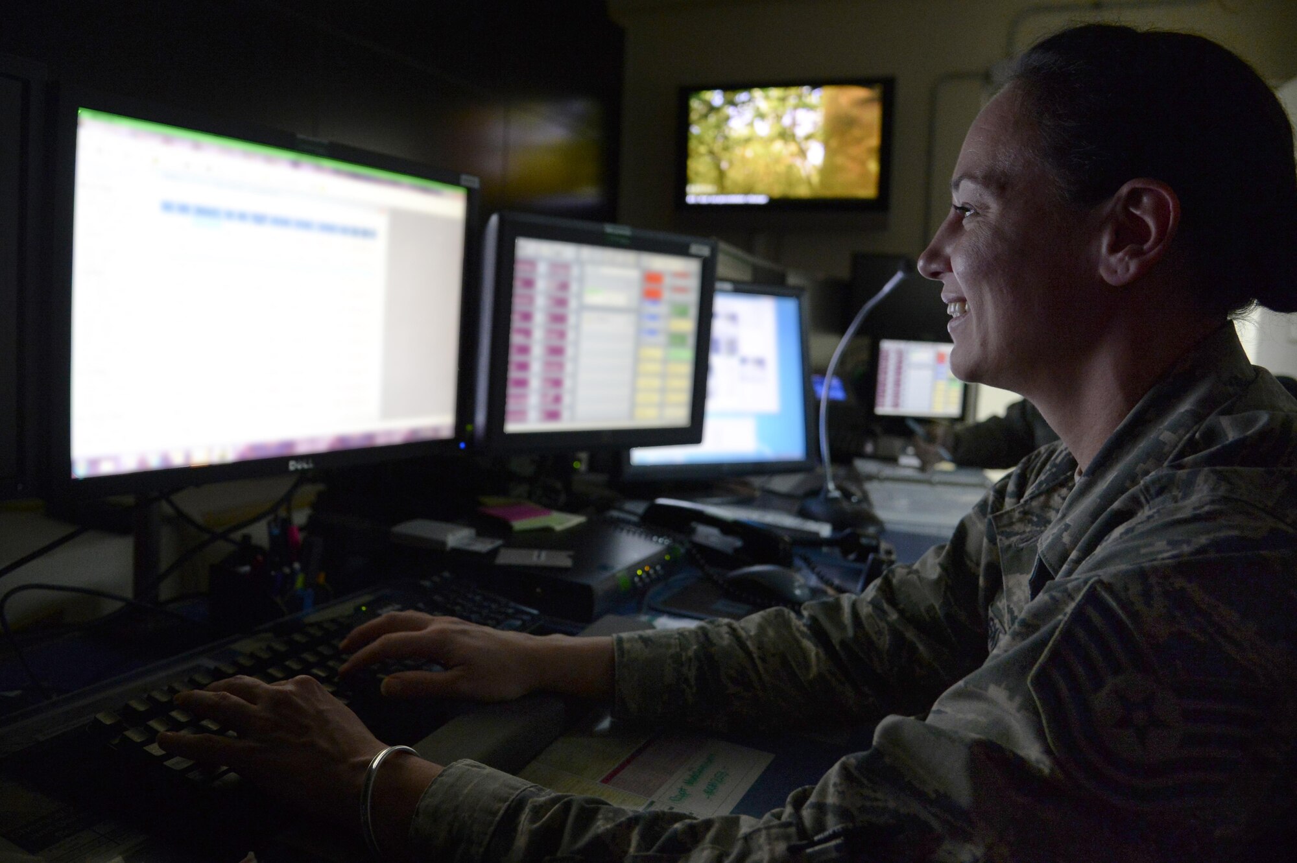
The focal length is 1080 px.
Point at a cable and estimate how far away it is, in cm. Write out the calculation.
Pixel: (222, 535)
Endpoints: (139, 591), (305, 478)
Size in the image = √((305 − 139)² + (591 − 478)²) = 201 px
Physical size ≈ 21.4 cm
Depth = focal length × physical size ÷ size in the image = 1080 × 21.4 ÷ 201 = 115.0 cm
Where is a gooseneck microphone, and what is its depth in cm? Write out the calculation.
Pixel: (831, 491)
Endpoints: (818, 520), (904, 258)
Size in the image = √((904 − 818)² + (520 − 258)²) = 276 px
Physical size ≈ 42.5 cm
Depth = focal length × physical size ÷ size in the image = 1080 × 42.5 ÷ 276 = 166.3 cm
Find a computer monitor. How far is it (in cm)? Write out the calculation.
Pixel: (246, 299)
Endpoints: (56, 276), (472, 323)
Size in the image = √((472 − 56)² + (323 − 276)²) = 419 px
Physical size ≈ 39.5 cm
Depth = focal length × physical size ÷ size in the image = 1080 × 39.5 ÷ 419 = 101.8 cm
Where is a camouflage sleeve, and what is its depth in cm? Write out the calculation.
Pixel: (821, 650)
Endpoints: (613, 709), (982, 605)
Size in the image = √((982 − 613)² + (709 − 605)²) = 383 px
Physical size ≈ 34.6 cm
Depth = focal length × physical size ÷ size in the image = 1080 × 34.6 ÷ 383 = 97.6 cm
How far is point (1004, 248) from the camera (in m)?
0.893
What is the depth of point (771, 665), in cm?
95.8
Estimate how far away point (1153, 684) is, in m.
0.637
